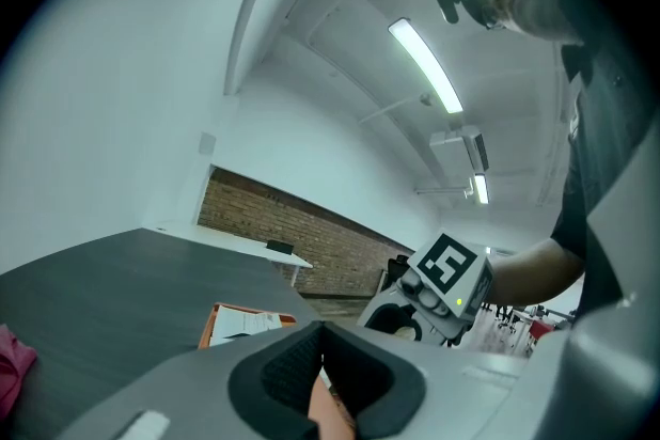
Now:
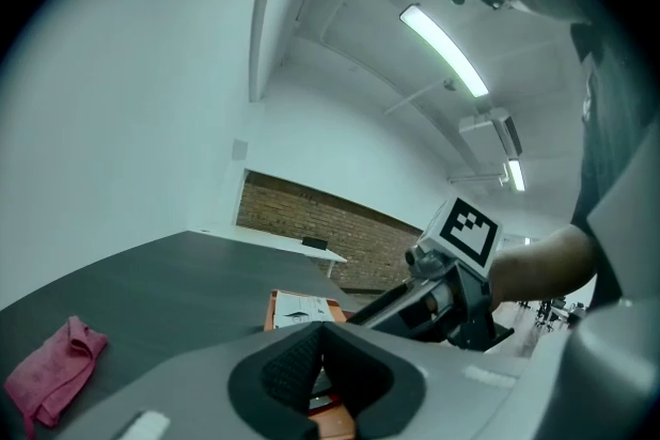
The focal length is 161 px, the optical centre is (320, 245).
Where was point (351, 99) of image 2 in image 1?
[328, 105]
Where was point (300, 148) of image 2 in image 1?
[271, 149]
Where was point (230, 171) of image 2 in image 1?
[194, 166]
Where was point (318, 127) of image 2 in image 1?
[292, 129]
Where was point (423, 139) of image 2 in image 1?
[394, 150]
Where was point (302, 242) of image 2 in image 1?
[267, 246]
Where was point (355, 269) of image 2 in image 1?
[321, 274]
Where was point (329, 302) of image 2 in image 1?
[282, 318]
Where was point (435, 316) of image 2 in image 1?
moved
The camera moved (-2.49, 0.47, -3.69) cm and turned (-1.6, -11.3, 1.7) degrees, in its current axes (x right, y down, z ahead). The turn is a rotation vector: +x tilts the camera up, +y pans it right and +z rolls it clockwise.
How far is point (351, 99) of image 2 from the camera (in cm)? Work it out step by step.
Same point in image 1: (328, 105)
Lens distortion: too large to triangulate
Depth ≈ 171.4 cm
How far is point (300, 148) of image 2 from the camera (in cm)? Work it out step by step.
Same point in image 1: (271, 149)
Lens distortion: too large to triangulate
Depth ≈ 165.9 cm
